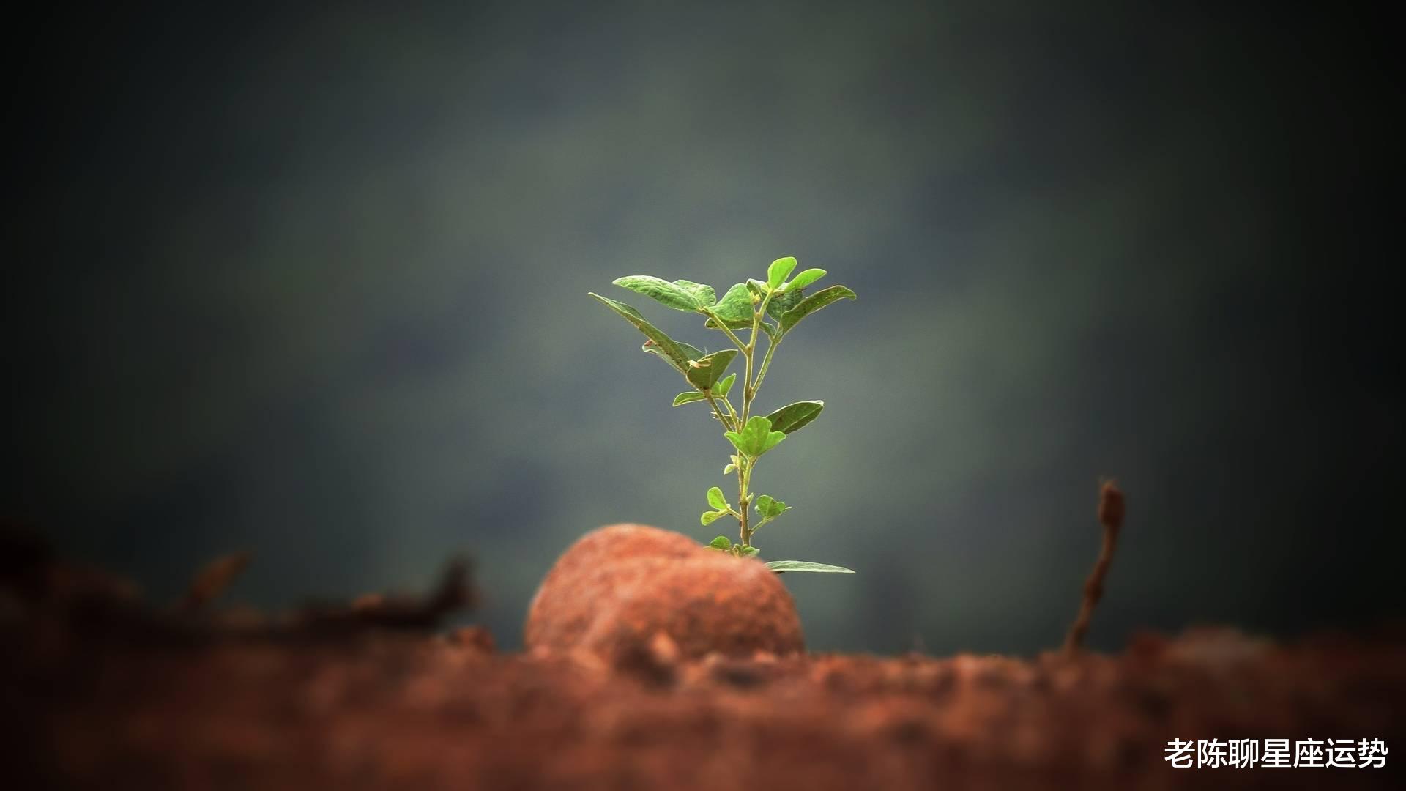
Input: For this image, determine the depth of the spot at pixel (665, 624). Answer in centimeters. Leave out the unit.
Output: 24.2
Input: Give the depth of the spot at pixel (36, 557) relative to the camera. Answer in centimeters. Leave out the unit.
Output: 17.9
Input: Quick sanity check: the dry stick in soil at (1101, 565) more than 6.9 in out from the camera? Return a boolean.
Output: true
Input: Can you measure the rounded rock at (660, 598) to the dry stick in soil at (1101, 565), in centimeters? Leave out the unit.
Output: 11.2
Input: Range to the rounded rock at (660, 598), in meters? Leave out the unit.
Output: 0.246
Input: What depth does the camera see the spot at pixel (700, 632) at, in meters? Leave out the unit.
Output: 0.245
